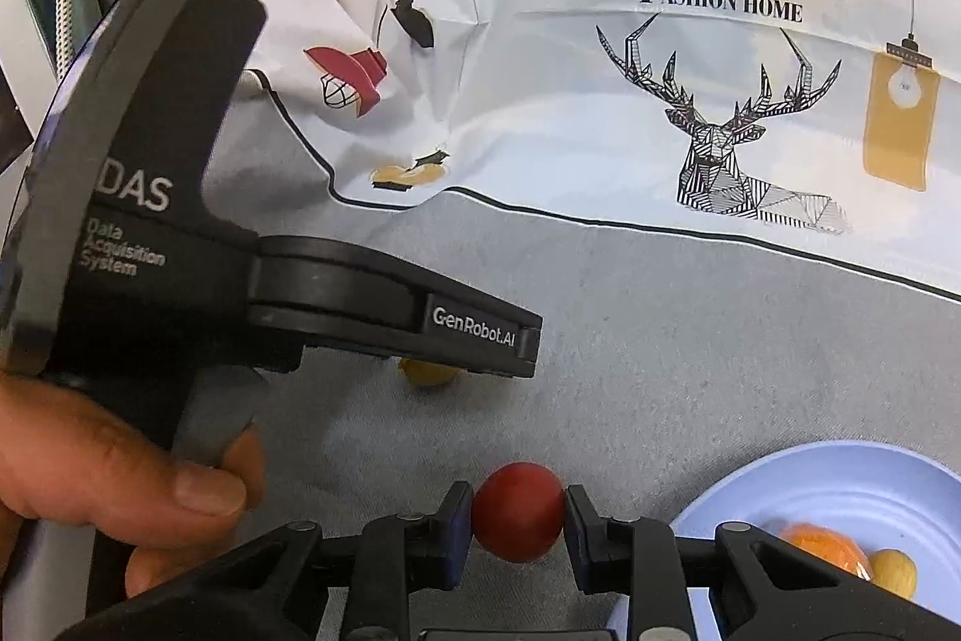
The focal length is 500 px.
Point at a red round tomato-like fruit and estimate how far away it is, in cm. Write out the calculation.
Position in the image: (518, 510)
Edges: (502, 559), (534, 464)
Apparent size = √((534 - 502)² + (559 - 464)²) = 100 px
Real size ≈ 2.9 cm
Depth = focal length · real size / apparent size = 500 · 2.9 / 100 = 14.5 cm
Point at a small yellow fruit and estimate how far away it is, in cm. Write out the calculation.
Position in the image: (426, 378)
Edges: (402, 371), (452, 380)
Apparent size = √((452 - 402)² + (380 - 371)²) = 51 px
Real size ≈ 2.4 cm
Depth = focal length · real size / apparent size = 500 · 2.4 / 51 = 23.5 cm
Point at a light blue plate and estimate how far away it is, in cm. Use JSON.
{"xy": [883, 495], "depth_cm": 16.3}
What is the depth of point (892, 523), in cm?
15.8
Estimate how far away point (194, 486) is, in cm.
8.5
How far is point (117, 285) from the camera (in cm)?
6.0
